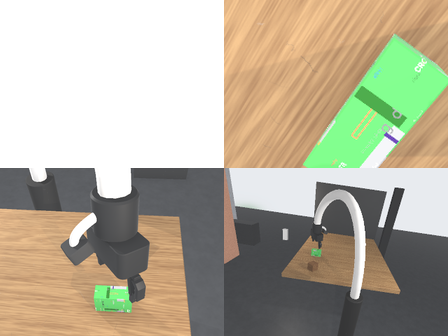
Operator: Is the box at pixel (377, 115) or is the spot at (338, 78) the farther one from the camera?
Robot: The spot at (338, 78).
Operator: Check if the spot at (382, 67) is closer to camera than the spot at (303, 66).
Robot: Yes.
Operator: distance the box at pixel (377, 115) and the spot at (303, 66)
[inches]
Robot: 2.8 inches.
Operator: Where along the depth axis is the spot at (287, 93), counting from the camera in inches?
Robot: 7.7 inches.
